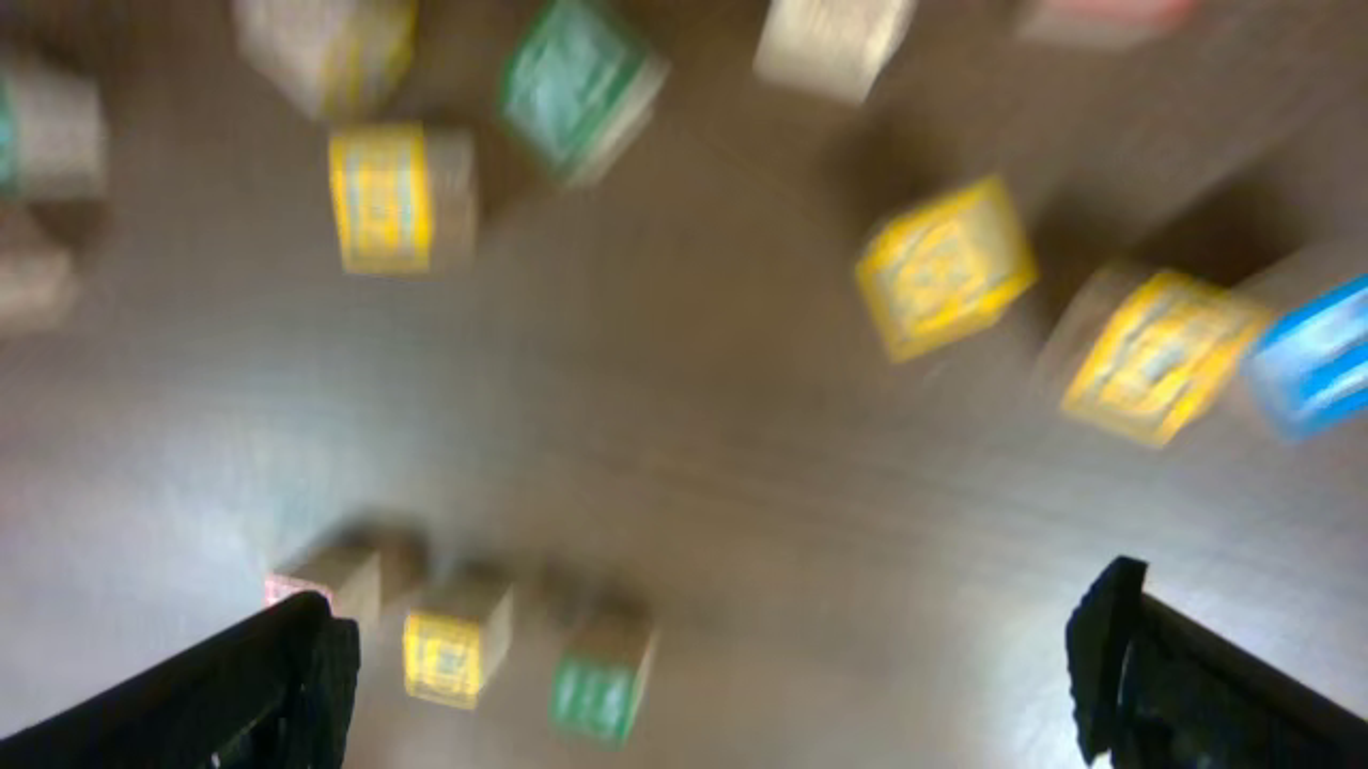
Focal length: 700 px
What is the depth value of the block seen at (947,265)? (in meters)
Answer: About 0.182 meters.
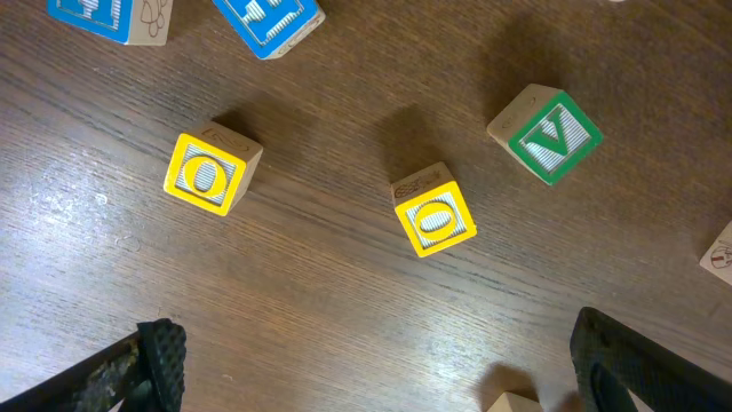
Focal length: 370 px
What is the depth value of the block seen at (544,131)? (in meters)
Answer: About 0.154 meters.
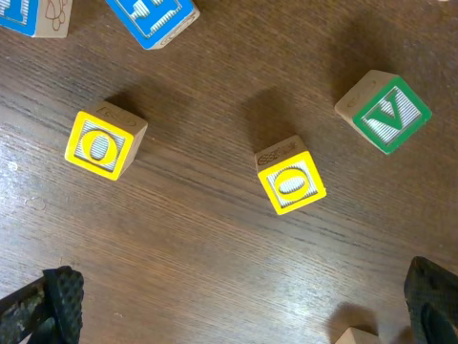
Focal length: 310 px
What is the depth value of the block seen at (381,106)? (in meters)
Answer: About 0.153 meters.
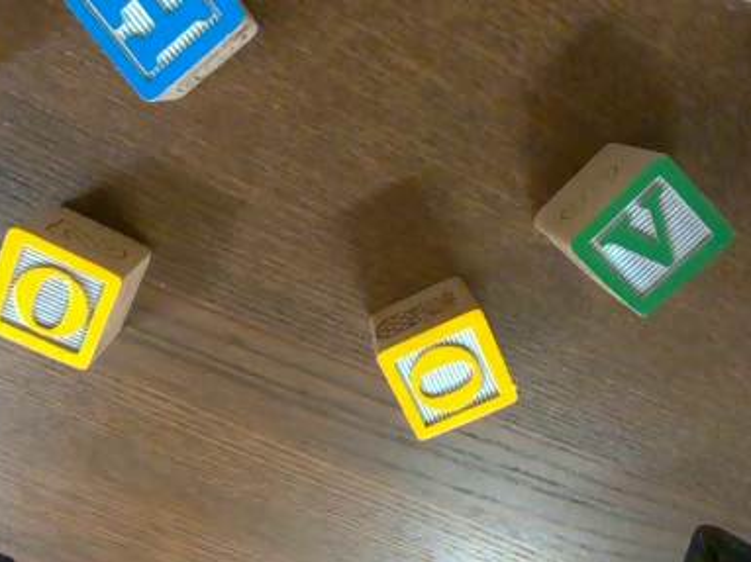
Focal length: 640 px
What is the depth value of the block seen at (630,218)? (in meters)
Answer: About 0.154 meters.
